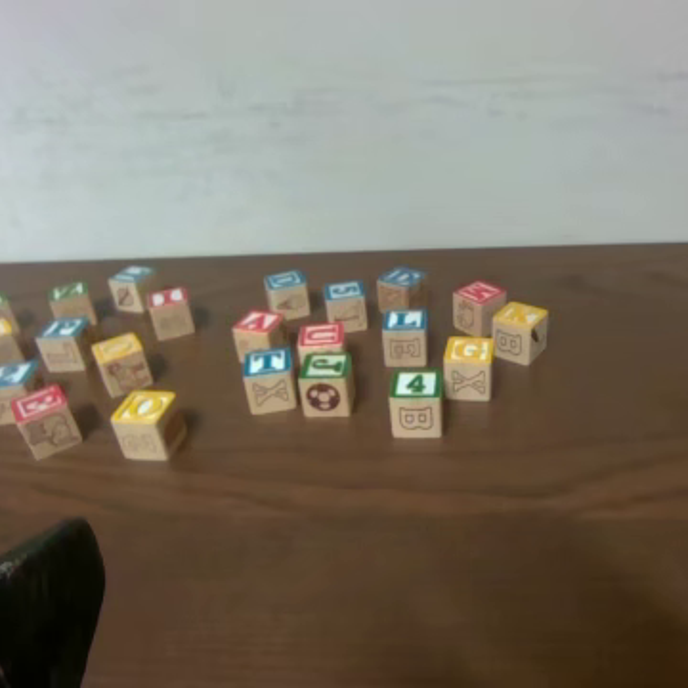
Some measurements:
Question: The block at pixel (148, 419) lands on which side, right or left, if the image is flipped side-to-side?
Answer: Right

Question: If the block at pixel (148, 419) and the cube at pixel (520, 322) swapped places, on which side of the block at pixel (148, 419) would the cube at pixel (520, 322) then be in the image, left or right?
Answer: Left

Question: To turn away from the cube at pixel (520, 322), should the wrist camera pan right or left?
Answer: Left

